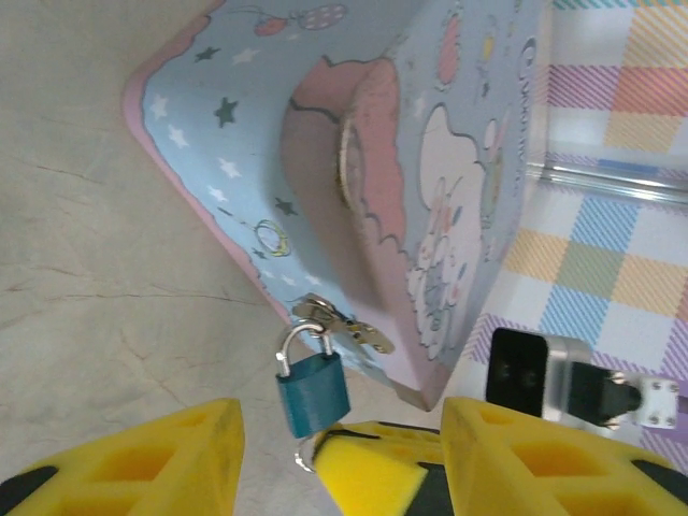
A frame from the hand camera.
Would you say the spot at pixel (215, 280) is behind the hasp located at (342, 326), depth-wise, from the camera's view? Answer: Yes
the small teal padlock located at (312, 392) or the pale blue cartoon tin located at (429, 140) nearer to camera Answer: The pale blue cartoon tin
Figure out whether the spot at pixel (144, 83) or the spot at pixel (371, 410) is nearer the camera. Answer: The spot at pixel (144, 83)
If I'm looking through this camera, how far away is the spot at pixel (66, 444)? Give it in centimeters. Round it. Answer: 13 centimeters
